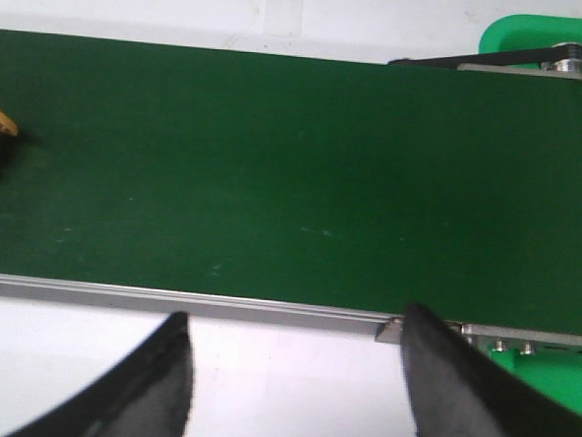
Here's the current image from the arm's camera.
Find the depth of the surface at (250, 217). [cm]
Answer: 25.9cm
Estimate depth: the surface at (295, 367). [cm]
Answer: 29.9cm
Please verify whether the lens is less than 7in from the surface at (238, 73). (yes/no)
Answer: No
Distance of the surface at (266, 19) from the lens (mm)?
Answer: 393mm
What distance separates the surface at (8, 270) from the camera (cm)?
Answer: 24.9cm
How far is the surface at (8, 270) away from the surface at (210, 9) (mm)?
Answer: 258mm
